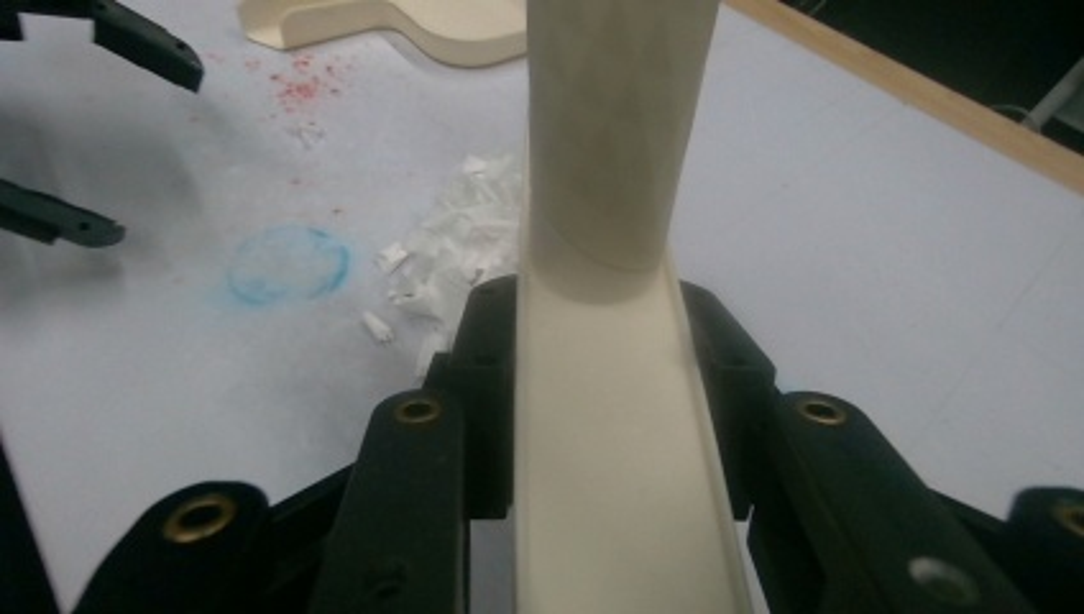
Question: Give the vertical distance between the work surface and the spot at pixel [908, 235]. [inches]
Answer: Roughly 0 in.

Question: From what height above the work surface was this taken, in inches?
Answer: Roughly 7 in.

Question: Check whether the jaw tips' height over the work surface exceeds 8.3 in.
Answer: Nope.

